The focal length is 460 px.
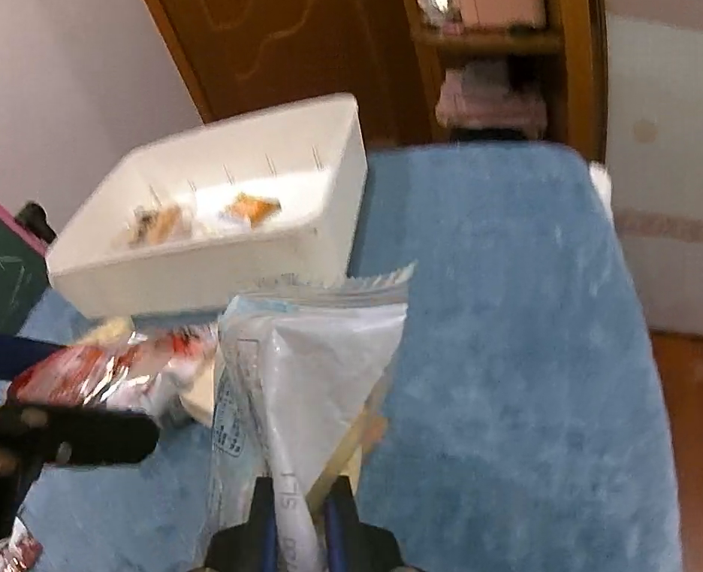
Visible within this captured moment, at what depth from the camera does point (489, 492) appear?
0.767 feet

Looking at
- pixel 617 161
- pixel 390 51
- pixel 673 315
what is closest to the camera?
pixel 617 161

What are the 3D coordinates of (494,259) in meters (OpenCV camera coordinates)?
(0.119, -0.025, 0.370)

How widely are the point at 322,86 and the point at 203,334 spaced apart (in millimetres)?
1365

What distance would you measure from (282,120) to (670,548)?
52.8 cm

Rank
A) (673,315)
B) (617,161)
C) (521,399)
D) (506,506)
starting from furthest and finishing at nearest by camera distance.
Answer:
(673,315) → (617,161) → (521,399) → (506,506)

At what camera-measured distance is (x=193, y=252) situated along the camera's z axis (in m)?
0.342

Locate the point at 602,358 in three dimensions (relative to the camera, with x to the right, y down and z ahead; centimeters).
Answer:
(17.3, 4.2, 27.9)

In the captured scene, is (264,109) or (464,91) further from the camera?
(264,109)

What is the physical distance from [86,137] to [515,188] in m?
1.209

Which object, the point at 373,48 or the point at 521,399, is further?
the point at 373,48

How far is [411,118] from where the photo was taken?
59.54 inches

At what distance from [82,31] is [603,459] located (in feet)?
5.063

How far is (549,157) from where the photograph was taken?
18.49 inches

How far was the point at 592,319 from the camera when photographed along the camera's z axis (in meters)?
0.305

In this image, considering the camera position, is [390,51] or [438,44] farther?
[390,51]

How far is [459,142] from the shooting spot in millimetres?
1118

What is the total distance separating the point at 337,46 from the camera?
1377 millimetres

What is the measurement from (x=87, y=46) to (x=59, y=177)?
1.448ft

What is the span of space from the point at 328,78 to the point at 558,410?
1456mm

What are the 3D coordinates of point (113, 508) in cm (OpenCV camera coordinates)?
(-17.3, 15.8, 27.3)

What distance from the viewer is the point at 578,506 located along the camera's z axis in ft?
0.699

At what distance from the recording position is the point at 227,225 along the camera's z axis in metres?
0.471
